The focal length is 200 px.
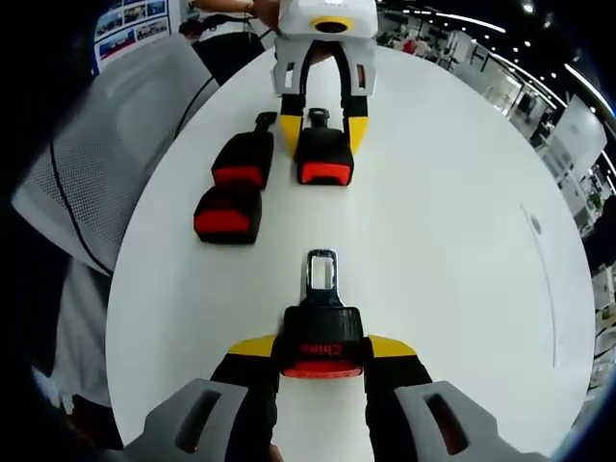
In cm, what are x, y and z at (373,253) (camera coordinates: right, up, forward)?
(5.0, -1.3, 16.8)

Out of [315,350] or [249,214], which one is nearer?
[315,350]

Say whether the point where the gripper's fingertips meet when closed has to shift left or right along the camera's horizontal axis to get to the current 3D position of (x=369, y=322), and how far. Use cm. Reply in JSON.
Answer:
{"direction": "right", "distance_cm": 3.7}

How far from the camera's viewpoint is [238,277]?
0.152m

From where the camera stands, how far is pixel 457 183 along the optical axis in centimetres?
22.2

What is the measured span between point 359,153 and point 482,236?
183 mm

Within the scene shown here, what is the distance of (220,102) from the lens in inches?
11.49

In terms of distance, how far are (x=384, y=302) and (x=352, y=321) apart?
0.145 ft

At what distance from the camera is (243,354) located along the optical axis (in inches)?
3.13

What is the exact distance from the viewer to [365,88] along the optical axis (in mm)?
162

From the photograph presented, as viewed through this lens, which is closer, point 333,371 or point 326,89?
point 333,371

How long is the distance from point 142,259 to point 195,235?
0.224ft

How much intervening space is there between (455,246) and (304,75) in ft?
0.759

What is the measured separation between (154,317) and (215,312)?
65 millimetres

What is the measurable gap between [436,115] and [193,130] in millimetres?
468

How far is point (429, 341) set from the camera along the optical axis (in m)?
0.134

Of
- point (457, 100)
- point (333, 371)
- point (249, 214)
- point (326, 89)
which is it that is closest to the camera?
point (333, 371)

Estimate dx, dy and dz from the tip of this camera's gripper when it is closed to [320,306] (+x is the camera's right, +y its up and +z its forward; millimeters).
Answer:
(0, 18, 0)

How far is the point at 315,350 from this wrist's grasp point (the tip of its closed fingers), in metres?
0.022

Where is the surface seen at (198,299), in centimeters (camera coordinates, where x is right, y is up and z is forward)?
(-9.3, -4.9, 14.1)

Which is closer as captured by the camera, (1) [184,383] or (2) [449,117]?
(1) [184,383]

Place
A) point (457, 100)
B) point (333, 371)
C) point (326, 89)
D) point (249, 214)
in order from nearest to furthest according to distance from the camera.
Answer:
point (333, 371) < point (249, 214) < point (326, 89) < point (457, 100)

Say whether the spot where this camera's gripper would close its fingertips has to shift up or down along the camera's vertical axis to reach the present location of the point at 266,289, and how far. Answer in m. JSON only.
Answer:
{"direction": "up", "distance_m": 0.023}

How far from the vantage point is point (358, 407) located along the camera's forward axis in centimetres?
11.0

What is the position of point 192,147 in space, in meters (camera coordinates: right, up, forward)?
(-0.169, 0.125, 0.225)

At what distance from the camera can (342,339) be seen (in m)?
0.109

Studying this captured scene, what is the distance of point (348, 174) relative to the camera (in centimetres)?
18.0
